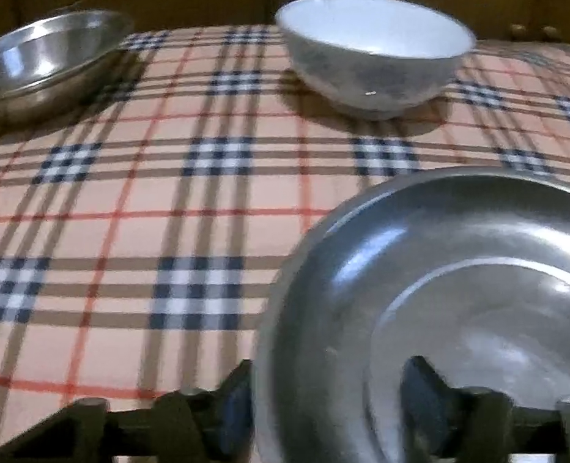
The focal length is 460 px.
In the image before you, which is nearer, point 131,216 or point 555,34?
point 131,216

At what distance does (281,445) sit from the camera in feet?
0.41

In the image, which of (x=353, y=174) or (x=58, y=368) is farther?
(x=353, y=174)

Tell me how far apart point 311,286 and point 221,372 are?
50 mm

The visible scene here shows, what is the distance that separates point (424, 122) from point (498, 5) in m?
0.40

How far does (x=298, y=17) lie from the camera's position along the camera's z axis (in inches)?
11.86

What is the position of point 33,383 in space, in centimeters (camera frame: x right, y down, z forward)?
(-11.0, 6.2, 16.7)

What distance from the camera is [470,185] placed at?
0.671ft

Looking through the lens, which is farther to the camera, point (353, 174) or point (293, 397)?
point (353, 174)

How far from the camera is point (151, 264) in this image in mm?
215

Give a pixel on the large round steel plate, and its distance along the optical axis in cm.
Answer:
(489,290), 19.5 cm

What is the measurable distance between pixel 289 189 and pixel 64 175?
14.5 centimetres

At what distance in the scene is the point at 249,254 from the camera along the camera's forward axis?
0.718 feet

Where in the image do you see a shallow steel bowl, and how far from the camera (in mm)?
(38,65), 352 mm

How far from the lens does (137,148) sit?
0.28 metres

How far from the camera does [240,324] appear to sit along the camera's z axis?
0.19 meters

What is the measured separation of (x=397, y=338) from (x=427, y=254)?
0.04 m

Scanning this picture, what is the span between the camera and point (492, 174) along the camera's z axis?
0.666 feet

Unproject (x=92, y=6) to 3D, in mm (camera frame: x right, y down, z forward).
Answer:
(-291, -335, 574)
